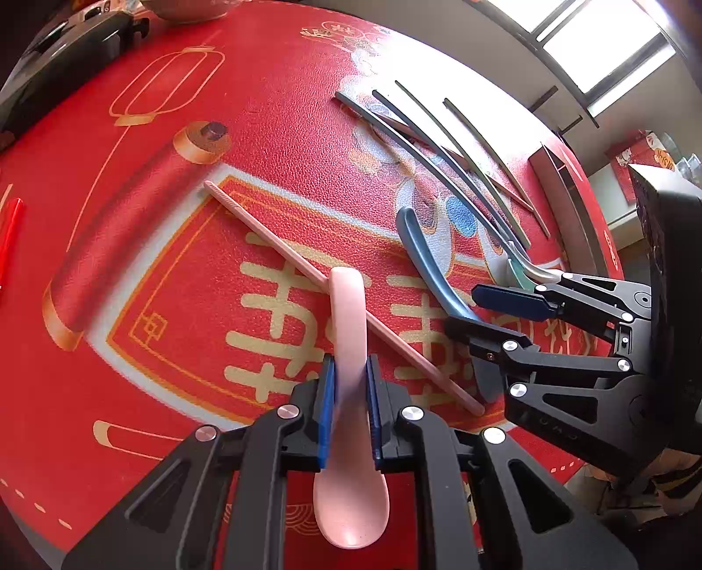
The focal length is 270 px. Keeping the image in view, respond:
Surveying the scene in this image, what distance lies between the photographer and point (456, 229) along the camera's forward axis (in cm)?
19.5

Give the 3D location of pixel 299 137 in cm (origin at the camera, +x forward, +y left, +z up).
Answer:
(16.9, 3.6, 11.1)

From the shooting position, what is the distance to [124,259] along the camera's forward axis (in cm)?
10.7

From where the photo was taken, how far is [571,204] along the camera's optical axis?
0.857 feet

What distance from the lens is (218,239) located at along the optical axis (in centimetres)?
13.0

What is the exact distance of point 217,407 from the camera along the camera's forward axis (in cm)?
10.6

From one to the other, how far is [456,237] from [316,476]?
183 mm

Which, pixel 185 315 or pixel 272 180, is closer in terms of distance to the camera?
pixel 185 315

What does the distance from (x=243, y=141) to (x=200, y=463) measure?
0.592 ft

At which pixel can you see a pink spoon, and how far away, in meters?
[346,306], 0.123 meters

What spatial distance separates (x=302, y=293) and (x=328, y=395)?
0.203 feet

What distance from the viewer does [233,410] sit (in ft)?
0.357

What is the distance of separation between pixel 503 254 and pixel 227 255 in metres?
0.218

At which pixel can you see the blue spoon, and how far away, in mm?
(421, 254), 161 mm

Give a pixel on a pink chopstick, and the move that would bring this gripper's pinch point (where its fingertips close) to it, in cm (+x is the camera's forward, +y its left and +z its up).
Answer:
(274, 243), offset (0.7, 3.9, 6.0)

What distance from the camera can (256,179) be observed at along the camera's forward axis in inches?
5.82

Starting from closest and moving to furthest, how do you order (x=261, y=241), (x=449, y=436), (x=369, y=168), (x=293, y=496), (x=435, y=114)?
(x=449, y=436), (x=293, y=496), (x=261, y=241), (x=369, y=168), (x=435, y=114)

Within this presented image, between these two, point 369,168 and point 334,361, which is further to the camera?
point 369,168

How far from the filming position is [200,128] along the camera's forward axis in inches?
5.67

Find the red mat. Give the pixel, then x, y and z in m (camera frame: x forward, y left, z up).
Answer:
(263, 132), at (0.161, 0.061, 0.113)

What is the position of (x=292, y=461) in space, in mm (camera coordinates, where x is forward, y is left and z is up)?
(65, 16, -48)
